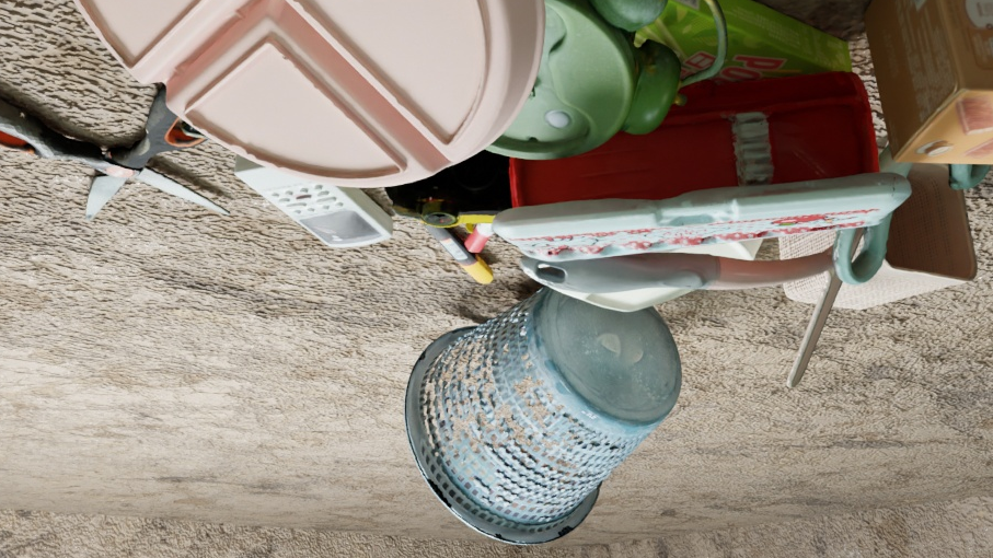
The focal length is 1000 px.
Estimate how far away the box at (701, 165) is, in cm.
52.6
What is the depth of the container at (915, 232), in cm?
73.7
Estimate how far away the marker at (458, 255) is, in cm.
84.2
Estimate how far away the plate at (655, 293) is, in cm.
73.1
